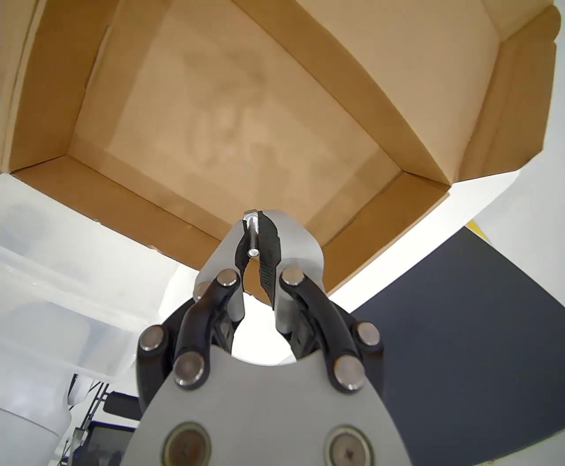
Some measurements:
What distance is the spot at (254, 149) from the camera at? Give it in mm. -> 216 mm, roughly.
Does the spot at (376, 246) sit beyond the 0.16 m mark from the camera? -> yep
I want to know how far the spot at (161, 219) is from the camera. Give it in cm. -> I'd say 23.4 cm.
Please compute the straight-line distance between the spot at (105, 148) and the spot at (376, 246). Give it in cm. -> It comes to 29.2 cm.
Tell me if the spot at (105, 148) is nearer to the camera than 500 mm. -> yep
